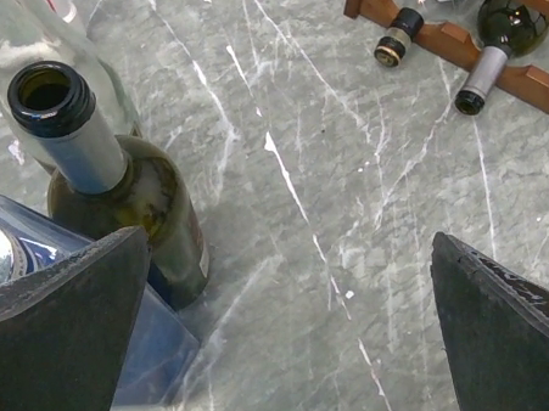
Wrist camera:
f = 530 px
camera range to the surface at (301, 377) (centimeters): 44.2
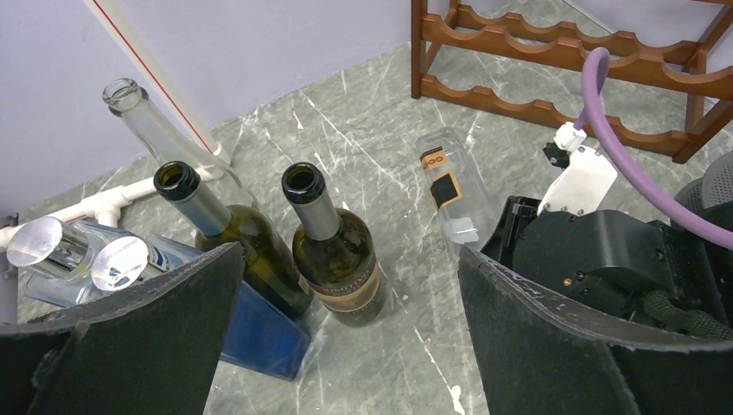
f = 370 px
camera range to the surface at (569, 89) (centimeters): 64.2
